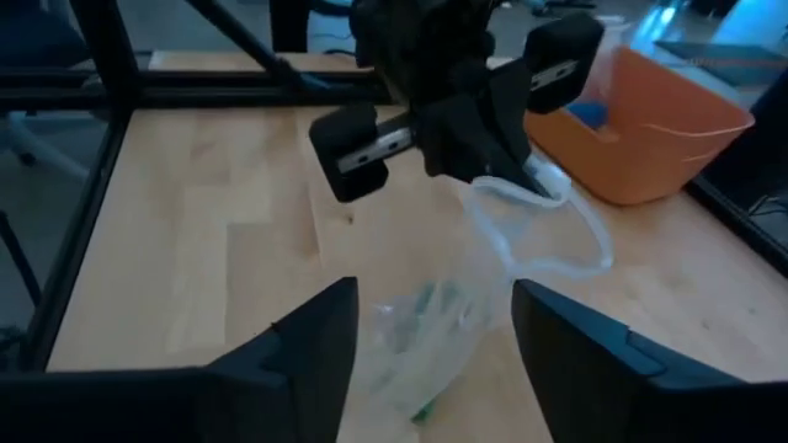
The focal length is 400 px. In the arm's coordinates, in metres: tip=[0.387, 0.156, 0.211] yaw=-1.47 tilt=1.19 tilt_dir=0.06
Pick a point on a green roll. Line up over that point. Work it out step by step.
Green roll: at (430, 307)
Where the gripper would land: below the image
Gap right in the image ≈ 0.040 m
Gap up in the image ≈ 0.151 m
Image right, in the arm's axes = (cos(yaw), sin(yaw)) = (cos(-1.47), sin(-1.47)) = (0.101, -0.995)
Image up, in the arm's axes = (-sin(yaw), cos(yaw)) = (0.995, 0.101)
Move = gap right × image right + gap up × image up = 0.040 × (0.101, -0.995) + 0.151 × (0.995, 0.101) = (0.154, -0.025) m
Goal = tip + move = (0.387, 0.156) + (0.154, -0.025) = (0.541, 0.131) m
Distance to move = √(0.154² + (-0.025)²) = 0.156 m
Lined up before moving (within 0.02 m)? 0.156 ≥ 0.02, so no
